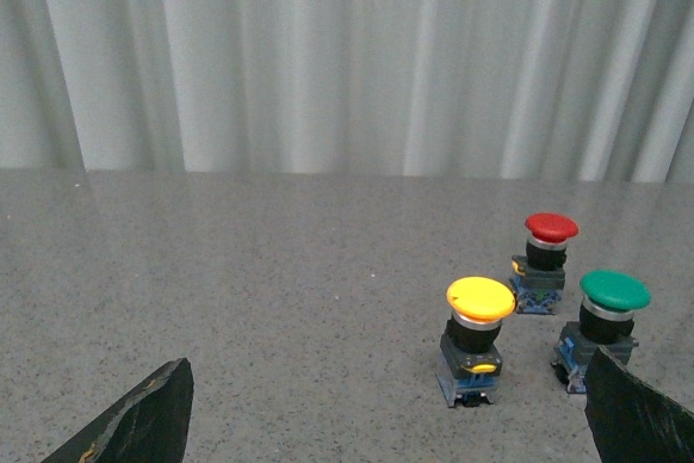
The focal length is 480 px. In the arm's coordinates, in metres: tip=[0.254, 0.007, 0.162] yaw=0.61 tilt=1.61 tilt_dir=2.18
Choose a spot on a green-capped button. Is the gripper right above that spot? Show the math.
Green-capped button: pixel (617, 291)
Spot straight below the gripper: below the image
Error right in the image ≈ 0.157 m
Error up in the image ≈ 0.160 m
Image right, in the arm's axes = (cos(yaw), sin(yaw)) = (cos(0.61), sin(0.61)) = (0.820, 0.573)
Image up, in the arm's axes = (-sin(yaw), cos(yaw)) = (-0.573, 0.820)
Move = error right × image right + error up × image up = 0.157 × (0.820, 0.573) + 0.160 × (-0.573, 0.820) = (0.037, 0.221) m
Target = tip + move = (0.254, 0.007) + (0.037, 0.221) = (0.291, 0.228) m
Distance to move = √(0.037² + 0.221²) = 0.224 m
Lined up (within 0.02 m)? 0.224 ≥ 0.02, so no
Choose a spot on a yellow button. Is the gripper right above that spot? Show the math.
Yellow button: pixel (482, 298)
Spot straight below the gripper: below the image
Error right in the image ≈ 0.076 m
Error up in the image ≈ 0.152 m
Image right, in the arm's axes = (cos(yaw), sin(yaw)) = (cos(0.61), sin(0.61)) = (0.820, 0.573)
Image up, in the arm's axes = (-sin(yaw), cos(yaw)) = (-0.573, 0.820)
Move = error right × image right + error up × image up = 0.076 × (0.820, 0.573) + 0.152 × (-0.573, 0.820) = (-0.025, 0.168) m
Target = tip + move = (0.254, 0.007) + (-0.025, 0.168) = (0.229, 0.175) m
Distance to move = √((-0.025)² + 0.168²) = 0.170 m
Lined up (within 0.02 m)? 0.170 ≥ 0.02, so no
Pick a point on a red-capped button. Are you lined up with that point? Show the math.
Red-capped button: pixel (550, 227)
Spot straight below the gripper: below the image
Error right in the image ≈ 0.152 m
Error up in the image ≈ 0.247 m
Image right, in the arm's axes = (cos(yaw), sin(yaw)) = (cos(0.61), sin(0.61)) = (0.820, 0.573)
Image up, in the arm's axes = (-sin(yaw), cos(yaw)) = (-0.573, 0.820)
Move = error right × image right + error up × image up = 0.152 × (0.820, 0.573) + 0.247 × (-0.573, 0.820) = (-0.017, 0.290) m
Target = tip + move = (0.254, 0.007) + (-0.017, 0.290) = (0.237, 0.297) m
Distance to move = √((-0.017)² + 0.290²) = 0.290 m
Lined up (within 0.02 m)? 0.290 ≥ 0.02, so no
